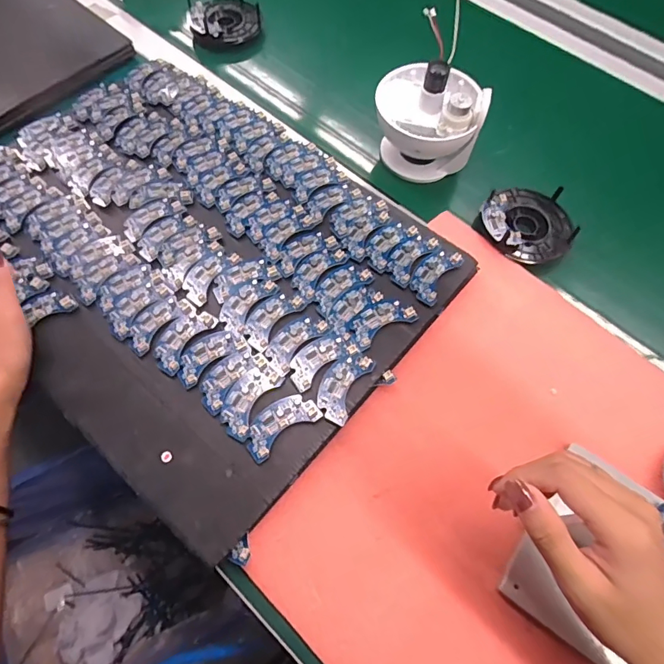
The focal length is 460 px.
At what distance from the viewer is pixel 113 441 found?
0.38 meters

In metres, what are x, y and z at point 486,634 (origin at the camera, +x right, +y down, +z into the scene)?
(0.115, 0.224, 0.339)

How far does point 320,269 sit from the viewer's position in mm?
446

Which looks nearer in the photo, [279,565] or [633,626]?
[633,626]

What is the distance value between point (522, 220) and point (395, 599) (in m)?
0.41

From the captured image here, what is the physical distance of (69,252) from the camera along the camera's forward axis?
0.46m

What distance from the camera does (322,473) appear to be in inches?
15.54

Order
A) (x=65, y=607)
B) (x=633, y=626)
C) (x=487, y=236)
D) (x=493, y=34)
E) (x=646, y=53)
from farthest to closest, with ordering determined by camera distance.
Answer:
(x=65, y=607) > (x=493, y=34) > (x=646, y=53) > (x=487, y=236) > (x=633, y=626)

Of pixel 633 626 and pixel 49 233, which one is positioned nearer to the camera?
pixel 633 626

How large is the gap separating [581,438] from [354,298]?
24.0cm

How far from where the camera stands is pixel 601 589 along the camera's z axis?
0.790 feet

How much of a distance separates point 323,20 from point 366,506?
1.04 m

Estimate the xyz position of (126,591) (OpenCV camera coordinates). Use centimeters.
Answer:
(-42.5, 53.6, 94.4)

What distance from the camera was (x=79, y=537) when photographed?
3.244 feet

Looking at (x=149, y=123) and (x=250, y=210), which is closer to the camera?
(x=250, y=210)

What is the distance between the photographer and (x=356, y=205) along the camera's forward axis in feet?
1.57

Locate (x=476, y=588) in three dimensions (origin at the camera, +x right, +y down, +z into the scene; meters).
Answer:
(0.111, 0.198, 0.353)

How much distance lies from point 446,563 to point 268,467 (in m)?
0.16

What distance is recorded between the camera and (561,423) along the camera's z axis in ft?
1.37

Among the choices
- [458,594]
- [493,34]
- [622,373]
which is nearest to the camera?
[458,594]

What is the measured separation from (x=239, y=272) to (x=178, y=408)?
0.462 ft

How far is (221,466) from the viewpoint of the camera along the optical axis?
371 mm

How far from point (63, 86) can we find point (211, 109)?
0.20 m
